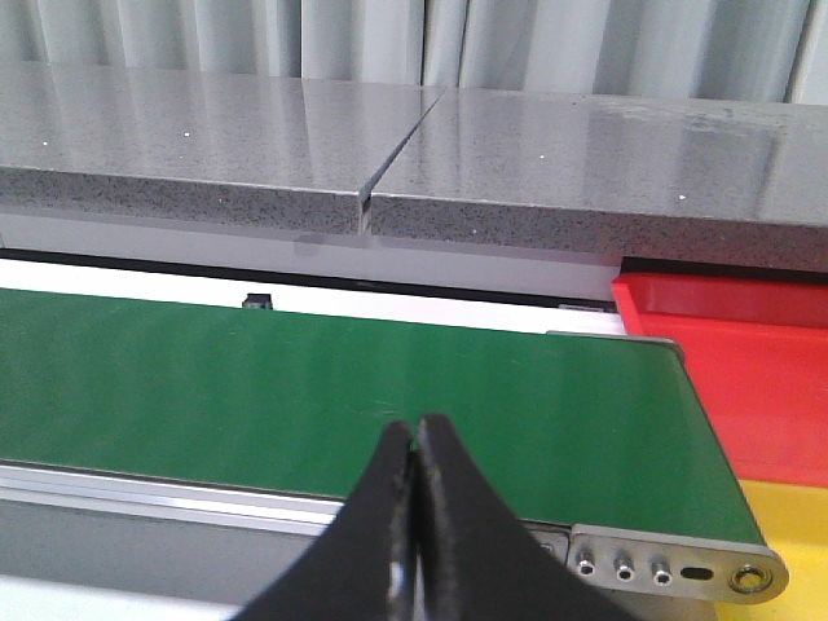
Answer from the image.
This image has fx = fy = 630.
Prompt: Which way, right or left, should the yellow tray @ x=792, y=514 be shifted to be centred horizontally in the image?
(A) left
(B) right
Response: A

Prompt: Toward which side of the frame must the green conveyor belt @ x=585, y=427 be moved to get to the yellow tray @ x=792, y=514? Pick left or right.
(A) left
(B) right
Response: B

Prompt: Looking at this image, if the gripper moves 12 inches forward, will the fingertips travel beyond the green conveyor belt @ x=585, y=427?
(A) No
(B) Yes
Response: B

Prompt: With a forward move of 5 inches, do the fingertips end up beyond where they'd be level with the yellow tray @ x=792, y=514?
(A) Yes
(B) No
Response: B

